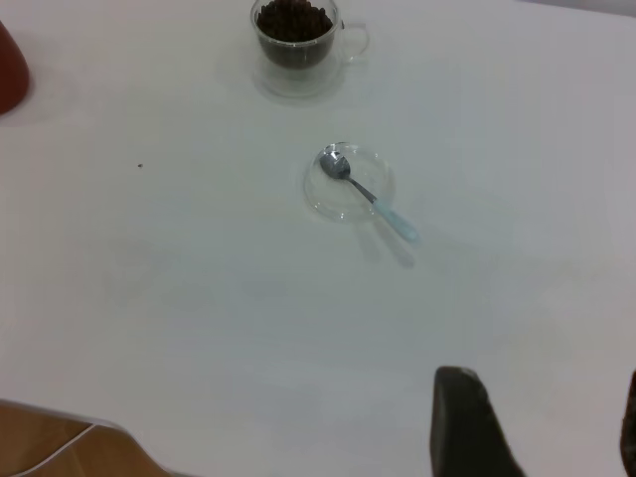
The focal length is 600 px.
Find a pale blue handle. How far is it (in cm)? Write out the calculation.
Pixel: (400, 226)
Edge pixels: (375, 200), (418, 242)
Span in the image = sqrt((418 - 375)**2 + (242 - 200)**2) = 60 px
Actual span ~ 5.7 cm
Depth = focal length * actual span / span in the image = 600 * 5.7 / 60 = 57.0 cm
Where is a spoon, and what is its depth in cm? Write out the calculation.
Pixel: (334, 163)
Edge pixels: (325, 155), (412, 243)
Span in the image = sqrt((412 - 325)**2 + (243 - 155)**2) = 124 px
Actual span ~ 12.2 cm
Depth = focal length * actual span / span in the image = 600 * 12.2 / 124 = 59.0 cm
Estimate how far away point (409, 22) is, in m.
0.691
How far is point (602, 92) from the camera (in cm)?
63.6
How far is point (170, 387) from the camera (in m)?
0.471
